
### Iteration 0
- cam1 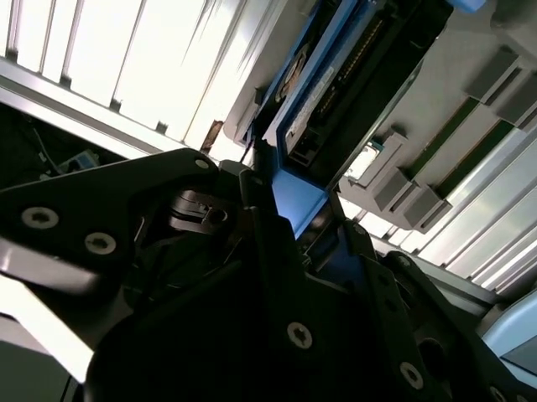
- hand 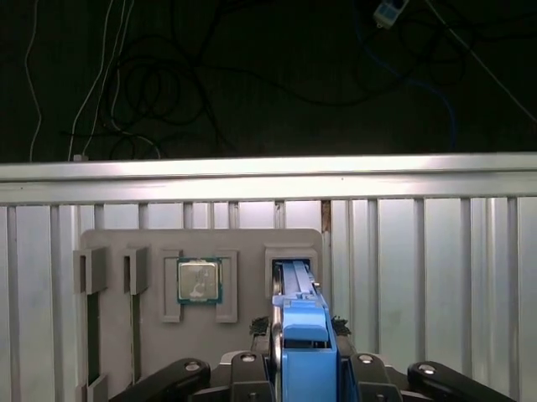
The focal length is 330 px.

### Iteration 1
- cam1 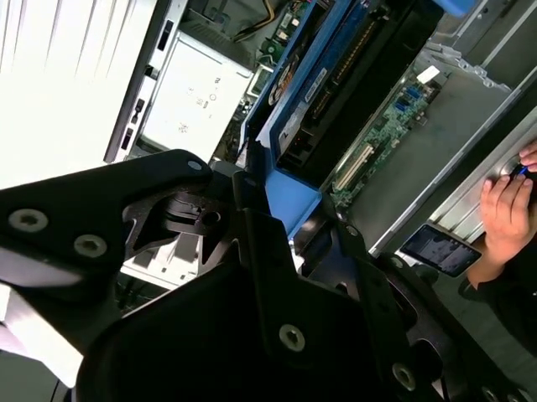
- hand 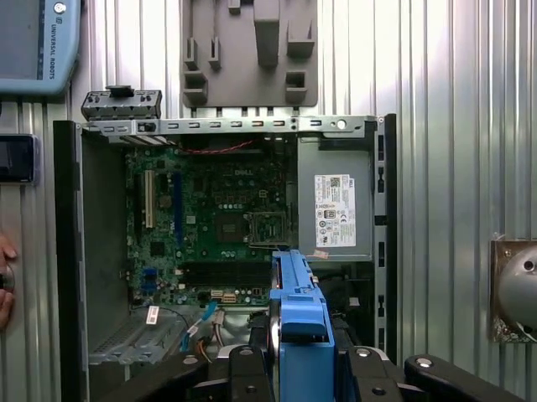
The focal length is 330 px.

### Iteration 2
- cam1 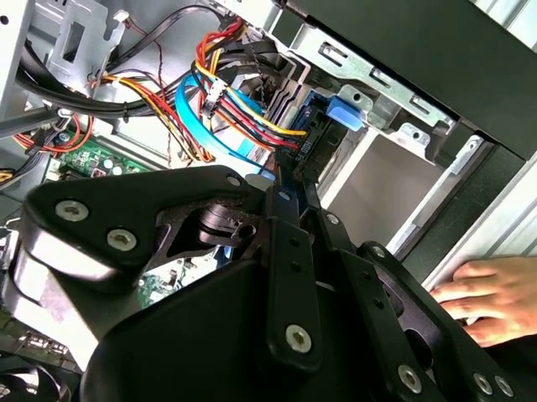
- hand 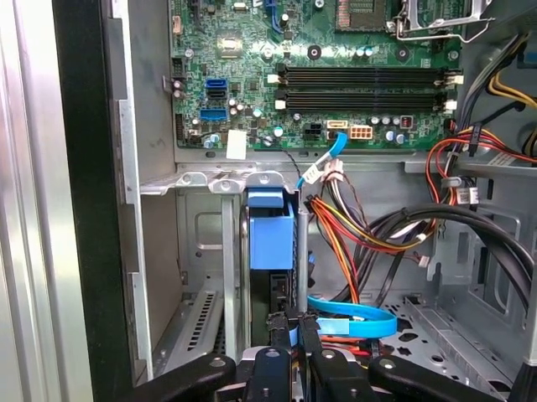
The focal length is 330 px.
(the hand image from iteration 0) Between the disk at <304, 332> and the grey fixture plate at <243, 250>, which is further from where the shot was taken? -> The grey fixture plate.
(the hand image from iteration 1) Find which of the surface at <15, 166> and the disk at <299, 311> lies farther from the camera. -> The surface at <15, 166>.
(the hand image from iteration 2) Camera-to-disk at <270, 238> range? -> 16.4 cm.
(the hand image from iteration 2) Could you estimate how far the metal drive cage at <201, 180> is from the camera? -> 15.7 cm.
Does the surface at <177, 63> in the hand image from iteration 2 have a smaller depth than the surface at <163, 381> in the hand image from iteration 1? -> No.
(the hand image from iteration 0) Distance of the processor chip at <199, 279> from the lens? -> 26.8 cm.
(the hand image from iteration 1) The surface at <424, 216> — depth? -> 51.2 cm.
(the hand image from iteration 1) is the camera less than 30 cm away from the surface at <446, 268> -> No.
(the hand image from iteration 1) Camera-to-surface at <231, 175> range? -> 49.9 cm.
